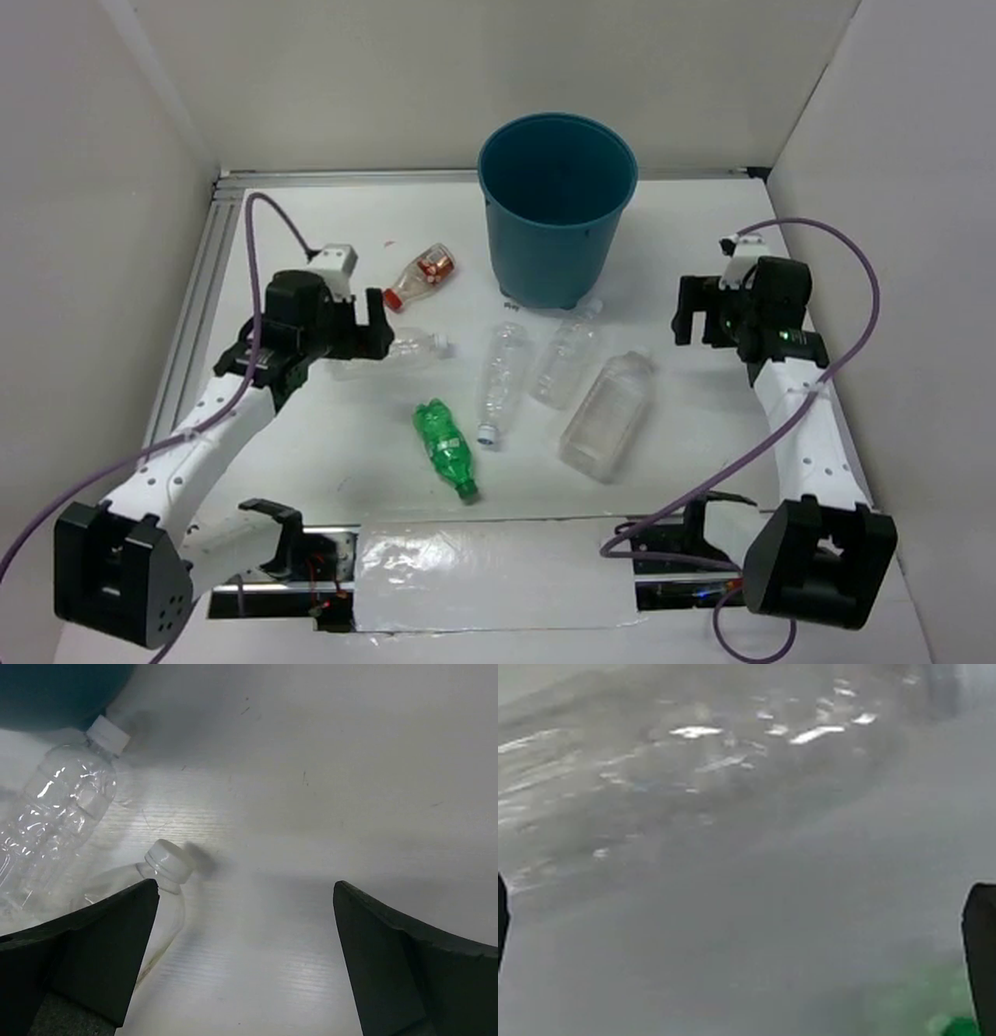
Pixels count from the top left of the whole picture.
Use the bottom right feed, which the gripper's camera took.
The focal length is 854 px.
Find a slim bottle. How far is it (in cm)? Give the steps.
Location: (657, 760)
Opposite edges: (624, 666), (681, 834)
Size in pixels = √((681 − 624)² + (834 − 666)²) = 177 px
Actual size ≈ 5.8 cm
Depth = focal length × actual size ÷ size in pixels = 854 × 5.8 ÷ 177 = 28.0 cm
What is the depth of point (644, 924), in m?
0.28
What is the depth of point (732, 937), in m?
0.29
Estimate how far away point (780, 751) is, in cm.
29.0
